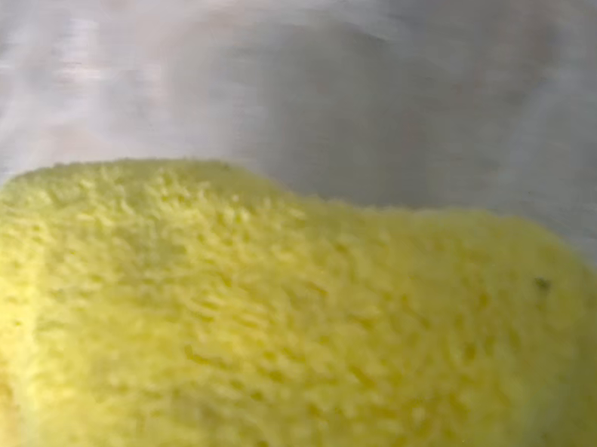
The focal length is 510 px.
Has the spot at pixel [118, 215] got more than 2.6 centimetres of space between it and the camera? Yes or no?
Yes
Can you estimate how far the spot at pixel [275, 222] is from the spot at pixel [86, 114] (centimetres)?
15.1 centimetres
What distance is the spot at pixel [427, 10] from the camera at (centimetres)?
16.4 centimetres
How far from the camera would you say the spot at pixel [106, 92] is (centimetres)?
18.4 centimetres
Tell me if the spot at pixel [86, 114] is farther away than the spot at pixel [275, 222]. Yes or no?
Yes
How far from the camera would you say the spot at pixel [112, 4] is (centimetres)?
18.6 centimetres
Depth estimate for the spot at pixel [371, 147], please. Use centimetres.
16.5 centimetres
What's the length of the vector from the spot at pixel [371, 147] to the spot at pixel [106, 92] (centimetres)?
9.9 centimetres
